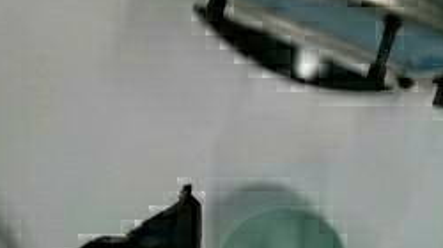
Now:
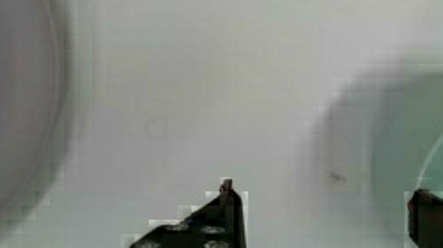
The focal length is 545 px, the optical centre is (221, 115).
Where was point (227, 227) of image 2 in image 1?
on the gripper
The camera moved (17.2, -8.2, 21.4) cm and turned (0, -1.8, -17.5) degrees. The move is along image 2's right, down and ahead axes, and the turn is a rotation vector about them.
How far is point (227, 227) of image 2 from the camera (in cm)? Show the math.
In image 1: it moves with the camera, so can't triangulate
Depth by eye ≈ 13.2 cm
